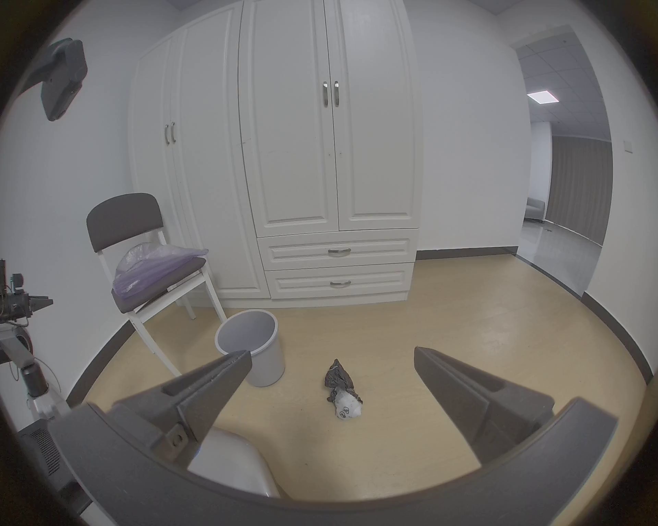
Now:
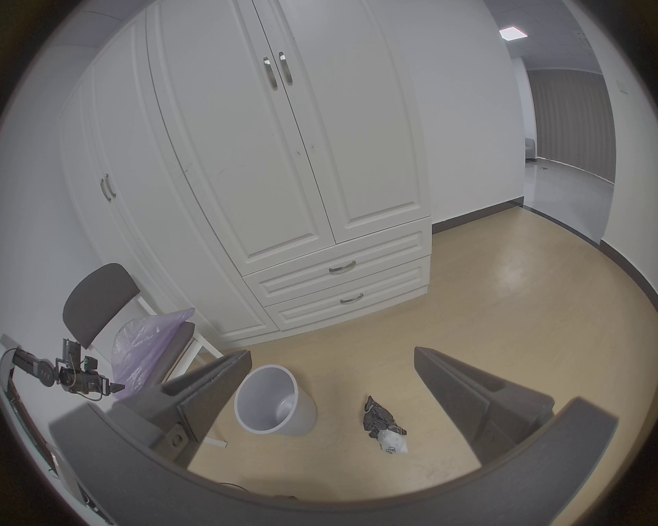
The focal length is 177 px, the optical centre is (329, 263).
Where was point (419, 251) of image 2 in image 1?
[405, 256]
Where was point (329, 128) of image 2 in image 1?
[355, 143]
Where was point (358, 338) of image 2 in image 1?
[338, 320]
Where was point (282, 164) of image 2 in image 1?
[316, 159]
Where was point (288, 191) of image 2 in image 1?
[314, 180]
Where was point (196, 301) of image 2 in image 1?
[208, 251]
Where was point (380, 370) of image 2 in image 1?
[350, 348]
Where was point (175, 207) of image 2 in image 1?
[225, 167]
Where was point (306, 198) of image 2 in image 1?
[326, 188]
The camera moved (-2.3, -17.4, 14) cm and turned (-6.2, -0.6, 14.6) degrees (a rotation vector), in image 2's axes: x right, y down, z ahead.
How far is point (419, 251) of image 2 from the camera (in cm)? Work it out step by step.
Match in image 1: (405, 256)
Lens distortion: too large to triangulate
Depth ≈ 71.1 cm
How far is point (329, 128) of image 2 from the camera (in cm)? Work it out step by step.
Match in image 1: (355, 143)
Lens distortion: too large to triangulate
Depth ≈ 44.7 cm
